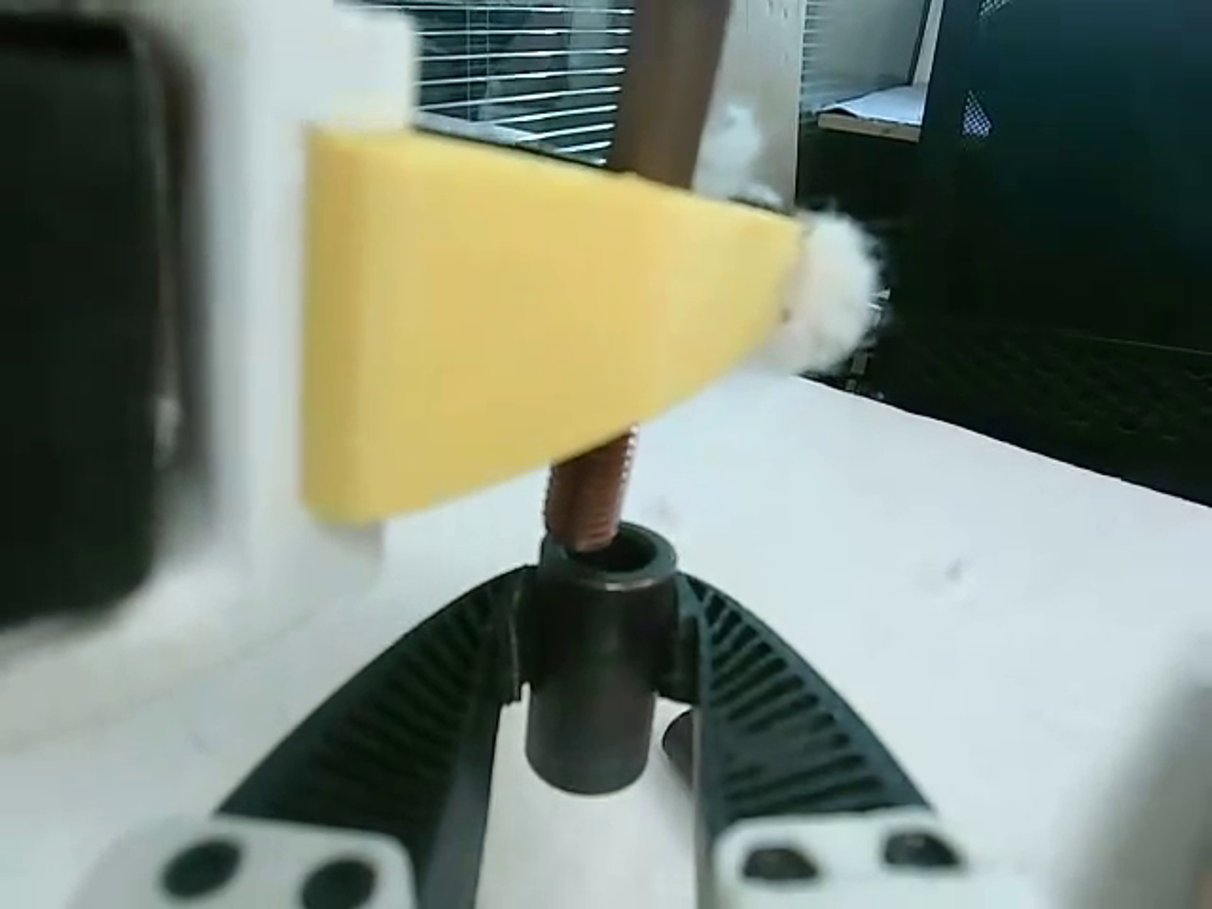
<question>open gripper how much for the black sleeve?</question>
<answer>roughly 0.9 in</answer>
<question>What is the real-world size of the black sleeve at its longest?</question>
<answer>roughly 1.6 in</answer>
